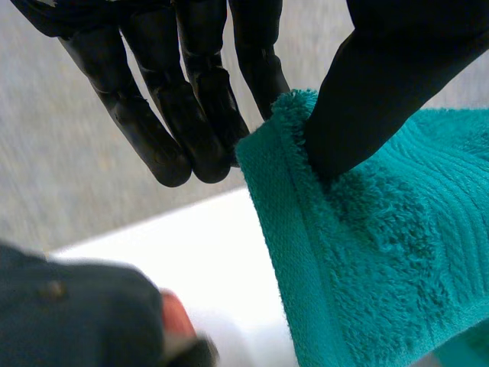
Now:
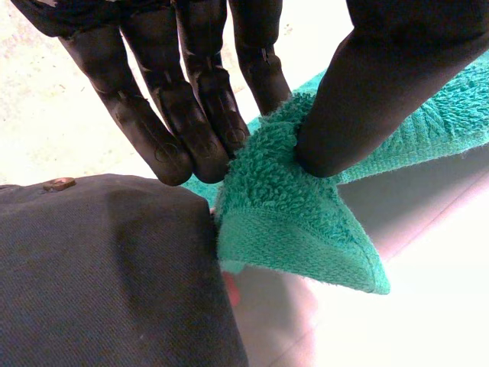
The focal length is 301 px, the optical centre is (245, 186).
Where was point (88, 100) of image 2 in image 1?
[134, 162]
